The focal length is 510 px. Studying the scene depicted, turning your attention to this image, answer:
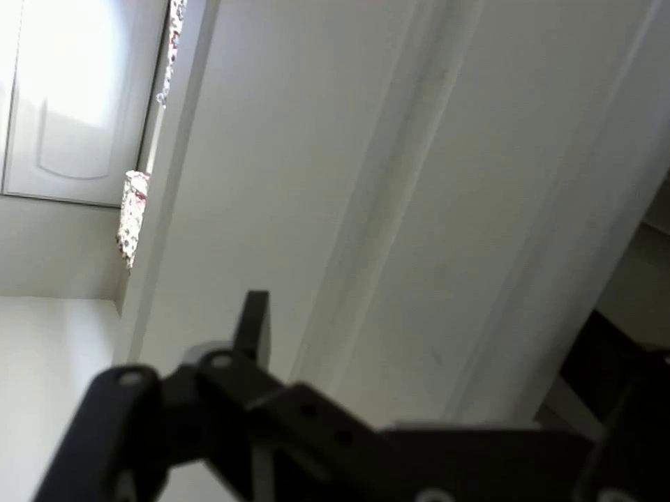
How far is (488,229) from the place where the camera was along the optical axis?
14.6 centimetres

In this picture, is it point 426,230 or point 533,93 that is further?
point 426,230

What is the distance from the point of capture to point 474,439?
94mm

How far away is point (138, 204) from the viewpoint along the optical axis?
137.0cm

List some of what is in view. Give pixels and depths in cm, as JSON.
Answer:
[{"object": "cabinet door", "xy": [395, 195], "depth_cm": 17.5}]

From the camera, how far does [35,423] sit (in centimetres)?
118.9

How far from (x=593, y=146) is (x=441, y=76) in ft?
0.185

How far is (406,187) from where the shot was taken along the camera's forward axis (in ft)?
0.562

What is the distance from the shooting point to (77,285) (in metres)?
1.736

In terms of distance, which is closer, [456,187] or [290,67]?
[456,187]

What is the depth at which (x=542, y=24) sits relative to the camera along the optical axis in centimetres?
14.0

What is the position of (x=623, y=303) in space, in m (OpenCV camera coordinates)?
(0.159, 0.029, 0.290)

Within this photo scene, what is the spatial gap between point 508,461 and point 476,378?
59mm

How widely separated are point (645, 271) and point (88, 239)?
1.745 metres

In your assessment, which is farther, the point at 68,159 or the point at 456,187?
the point at 68,159

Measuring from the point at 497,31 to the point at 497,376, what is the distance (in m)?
0.098

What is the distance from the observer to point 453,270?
0.154m

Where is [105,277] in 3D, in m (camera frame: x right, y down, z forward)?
(-0.810, 0.095, 1.776)
